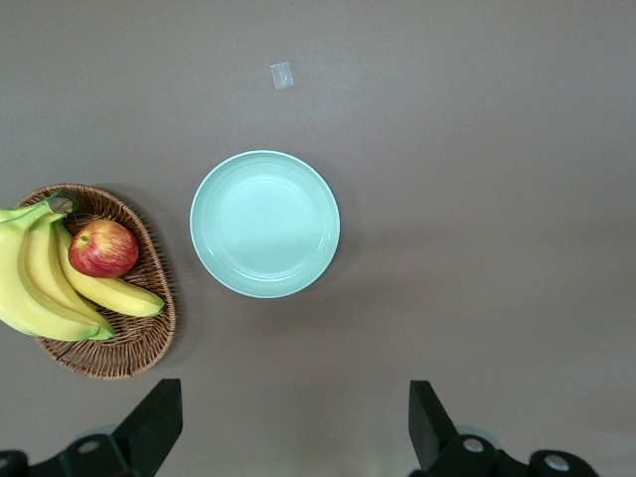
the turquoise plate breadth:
19.7 cm.
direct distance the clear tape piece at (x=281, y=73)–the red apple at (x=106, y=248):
30.8 cm.
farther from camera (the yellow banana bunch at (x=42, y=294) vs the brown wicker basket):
The brown wicker basket.
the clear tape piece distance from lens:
49.2 cm.
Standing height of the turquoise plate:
2.0 cm.
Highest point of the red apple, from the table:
8.1 cm.
